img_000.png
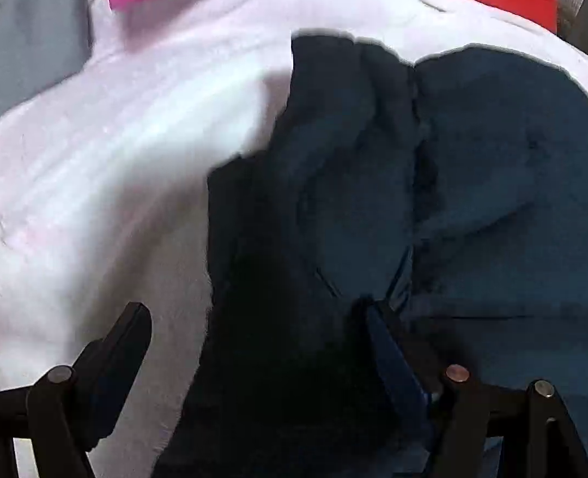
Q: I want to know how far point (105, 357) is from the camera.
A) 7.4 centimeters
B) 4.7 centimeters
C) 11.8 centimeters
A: A
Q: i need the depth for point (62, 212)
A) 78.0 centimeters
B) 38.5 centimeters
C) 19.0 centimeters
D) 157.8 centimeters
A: C
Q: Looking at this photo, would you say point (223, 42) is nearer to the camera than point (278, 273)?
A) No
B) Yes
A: A
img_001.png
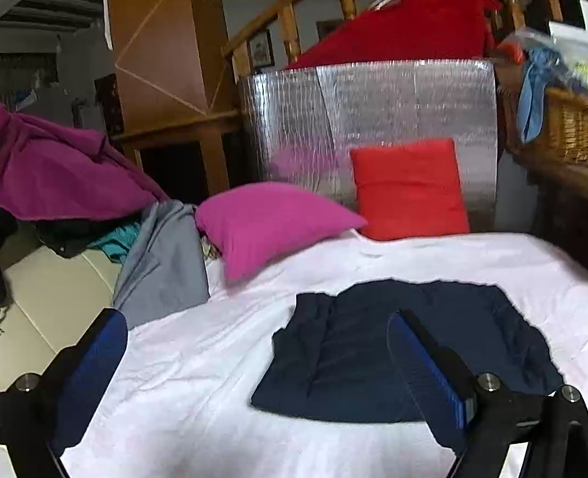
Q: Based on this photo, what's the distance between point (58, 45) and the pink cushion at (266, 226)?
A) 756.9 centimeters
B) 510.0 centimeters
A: B
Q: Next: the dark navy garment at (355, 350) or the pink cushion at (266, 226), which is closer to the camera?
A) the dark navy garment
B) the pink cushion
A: A
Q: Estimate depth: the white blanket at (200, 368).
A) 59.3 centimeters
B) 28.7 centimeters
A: A
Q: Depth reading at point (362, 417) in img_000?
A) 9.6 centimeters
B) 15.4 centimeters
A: A
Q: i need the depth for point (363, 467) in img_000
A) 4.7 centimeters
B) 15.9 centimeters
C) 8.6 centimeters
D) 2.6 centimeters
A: C
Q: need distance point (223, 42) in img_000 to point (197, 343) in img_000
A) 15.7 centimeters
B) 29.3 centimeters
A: B
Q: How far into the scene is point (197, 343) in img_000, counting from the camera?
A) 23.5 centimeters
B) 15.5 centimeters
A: B
